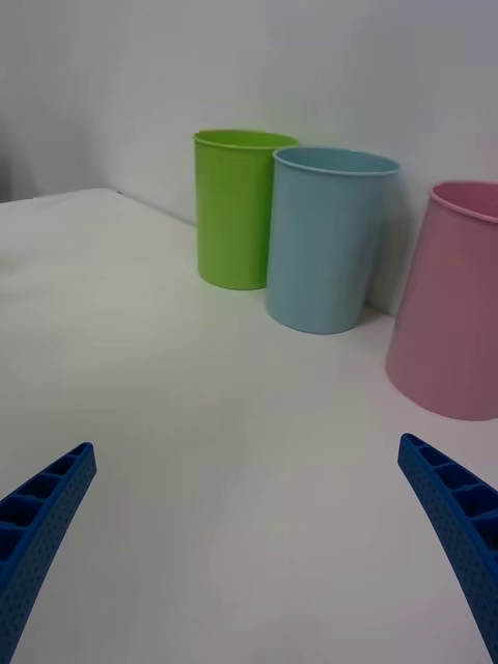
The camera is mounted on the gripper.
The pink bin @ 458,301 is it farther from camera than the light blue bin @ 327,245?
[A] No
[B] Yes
A
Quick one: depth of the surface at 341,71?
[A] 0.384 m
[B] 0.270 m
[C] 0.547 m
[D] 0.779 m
C
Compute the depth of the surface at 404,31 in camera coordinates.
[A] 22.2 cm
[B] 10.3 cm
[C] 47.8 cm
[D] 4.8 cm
C
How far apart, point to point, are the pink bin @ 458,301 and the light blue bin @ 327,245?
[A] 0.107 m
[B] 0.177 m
B
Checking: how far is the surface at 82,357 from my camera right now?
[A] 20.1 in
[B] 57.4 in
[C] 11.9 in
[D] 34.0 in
A
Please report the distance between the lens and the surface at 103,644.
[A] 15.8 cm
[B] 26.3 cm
B
